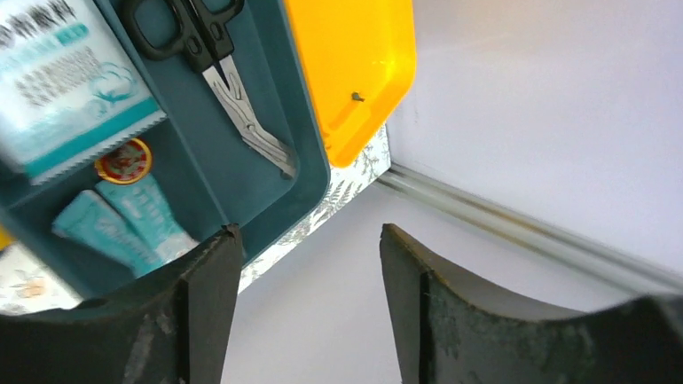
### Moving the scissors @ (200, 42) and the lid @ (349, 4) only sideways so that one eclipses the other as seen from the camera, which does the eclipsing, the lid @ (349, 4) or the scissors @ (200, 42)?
the scissors

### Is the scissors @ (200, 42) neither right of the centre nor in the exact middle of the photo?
yes

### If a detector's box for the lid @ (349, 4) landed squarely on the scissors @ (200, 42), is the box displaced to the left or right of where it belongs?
left

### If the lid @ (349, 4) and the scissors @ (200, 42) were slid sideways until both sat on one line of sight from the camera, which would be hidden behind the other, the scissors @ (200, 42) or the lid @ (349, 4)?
the lid

